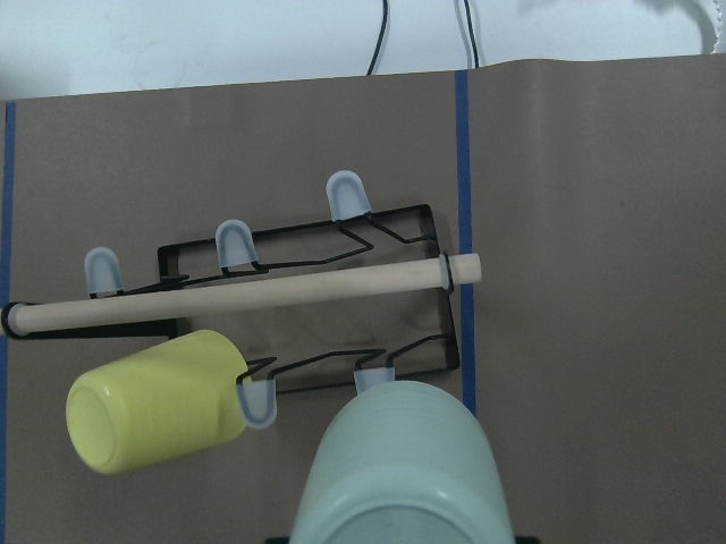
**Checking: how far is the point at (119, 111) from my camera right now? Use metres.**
The camera is 0.469m from the point at (119, 111).

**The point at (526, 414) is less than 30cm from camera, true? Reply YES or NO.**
NO

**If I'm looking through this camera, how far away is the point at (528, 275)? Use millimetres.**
Its depth is about 416mm.

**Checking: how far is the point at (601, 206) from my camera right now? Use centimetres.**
Roughly 41.1cm.

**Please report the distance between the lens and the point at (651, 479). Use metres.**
The camera is 0.397m from the point at (651, 479).

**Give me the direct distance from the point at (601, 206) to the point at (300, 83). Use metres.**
Around 0.267m, point to point.

